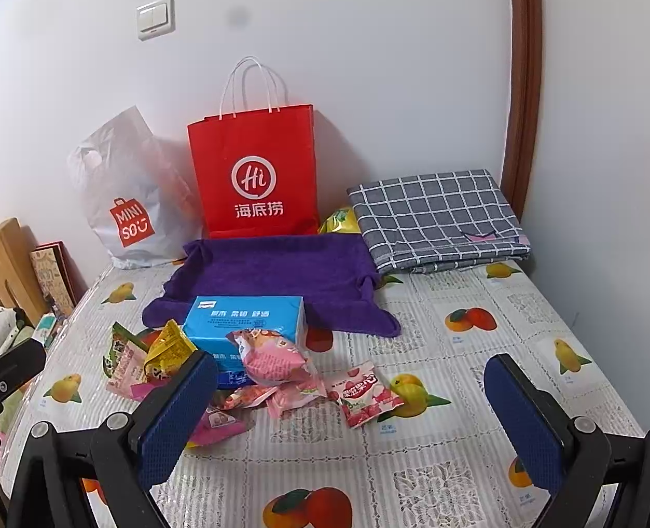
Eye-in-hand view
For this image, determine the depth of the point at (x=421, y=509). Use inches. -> About 9 inches.
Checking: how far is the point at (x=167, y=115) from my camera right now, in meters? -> About 0.58 meters.
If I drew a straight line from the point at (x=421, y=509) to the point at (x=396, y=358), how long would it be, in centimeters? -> About 20 centimeters.
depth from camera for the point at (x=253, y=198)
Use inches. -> About 23 inches.
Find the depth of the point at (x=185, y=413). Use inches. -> About 3 inches.
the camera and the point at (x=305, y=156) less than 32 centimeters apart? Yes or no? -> No.
